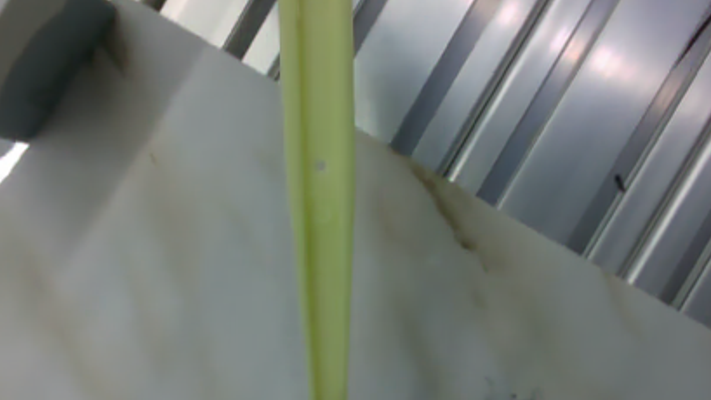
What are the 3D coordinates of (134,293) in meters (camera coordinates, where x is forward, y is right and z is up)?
(0.320, -0.091, -0.038)

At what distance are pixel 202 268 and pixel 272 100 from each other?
7.4 centimetres

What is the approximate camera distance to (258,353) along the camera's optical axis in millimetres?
315

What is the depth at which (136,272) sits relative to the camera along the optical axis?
1.052ft

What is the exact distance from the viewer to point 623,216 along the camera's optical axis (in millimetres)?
310

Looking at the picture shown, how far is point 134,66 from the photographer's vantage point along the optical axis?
32.4cm

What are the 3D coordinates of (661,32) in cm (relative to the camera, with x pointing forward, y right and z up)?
(31.2, 11.9, 6.5)

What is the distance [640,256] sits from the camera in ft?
1.01

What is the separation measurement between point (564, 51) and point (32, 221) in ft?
0.75

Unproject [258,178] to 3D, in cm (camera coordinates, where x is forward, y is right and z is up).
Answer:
(31.9, -4.0, 0.9)

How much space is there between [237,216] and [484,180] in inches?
3.96

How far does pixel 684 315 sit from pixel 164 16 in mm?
238

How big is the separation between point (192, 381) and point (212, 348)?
0.02 meters

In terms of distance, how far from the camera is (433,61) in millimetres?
317

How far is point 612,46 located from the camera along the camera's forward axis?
313mm

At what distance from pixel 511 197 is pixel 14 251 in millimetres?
205

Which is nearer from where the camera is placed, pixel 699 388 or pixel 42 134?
pixel 699 388

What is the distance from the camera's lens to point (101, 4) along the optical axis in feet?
1.02

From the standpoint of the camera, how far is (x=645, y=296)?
1.006ft
